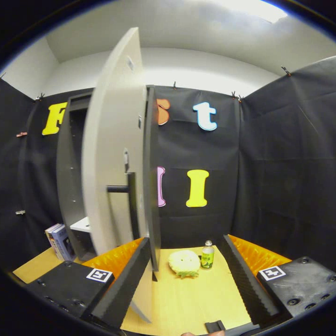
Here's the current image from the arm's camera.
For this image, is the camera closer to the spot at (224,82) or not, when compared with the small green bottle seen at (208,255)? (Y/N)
N
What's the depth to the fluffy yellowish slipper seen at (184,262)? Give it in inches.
About 23.5 inches
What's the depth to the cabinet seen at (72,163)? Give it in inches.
About 23.2 inches
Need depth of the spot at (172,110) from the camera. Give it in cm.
About 105.1 centimetres
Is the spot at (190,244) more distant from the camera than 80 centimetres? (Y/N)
Y
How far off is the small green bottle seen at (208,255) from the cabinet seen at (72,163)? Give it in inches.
About 31.0 inches
